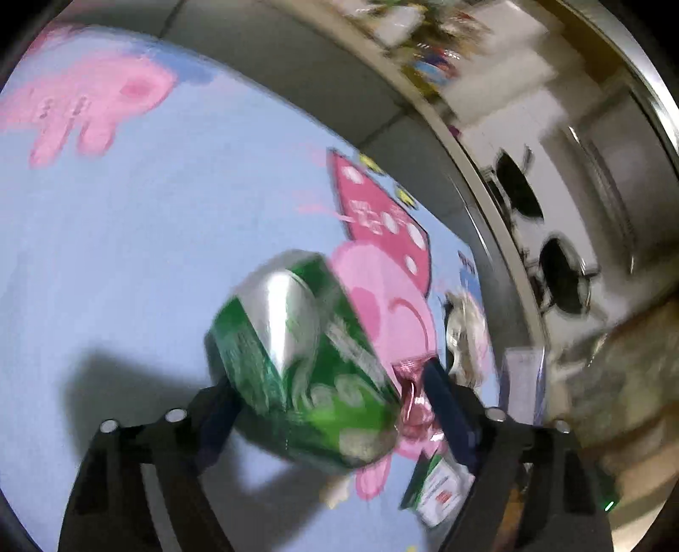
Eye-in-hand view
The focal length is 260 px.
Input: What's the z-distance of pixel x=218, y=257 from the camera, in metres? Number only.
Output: 0.131
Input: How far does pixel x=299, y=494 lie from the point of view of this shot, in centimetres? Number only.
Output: 11.3
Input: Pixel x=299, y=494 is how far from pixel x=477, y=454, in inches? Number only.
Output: 4.1
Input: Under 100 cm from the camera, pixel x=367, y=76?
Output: Yes.
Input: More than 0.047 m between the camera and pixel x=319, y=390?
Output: Yes.
